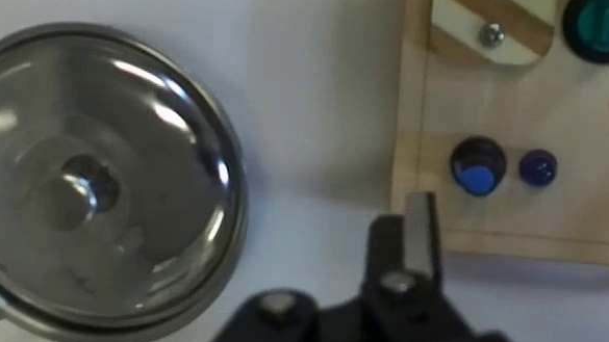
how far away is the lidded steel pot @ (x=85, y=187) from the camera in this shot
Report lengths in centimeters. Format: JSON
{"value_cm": 22.8}
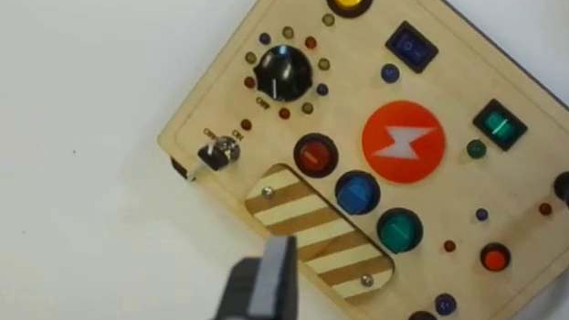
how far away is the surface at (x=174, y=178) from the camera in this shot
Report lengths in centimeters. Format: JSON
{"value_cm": 39.6}
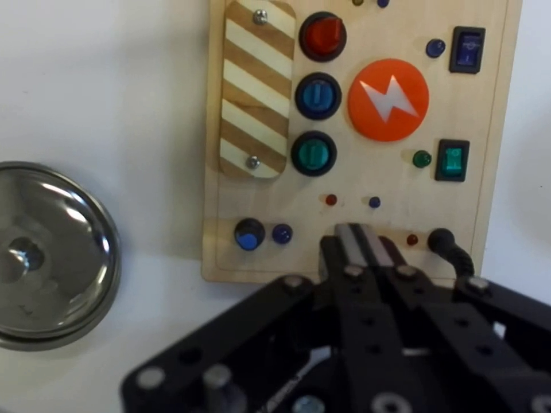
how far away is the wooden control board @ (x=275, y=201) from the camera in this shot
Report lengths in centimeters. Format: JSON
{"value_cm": 21.5}
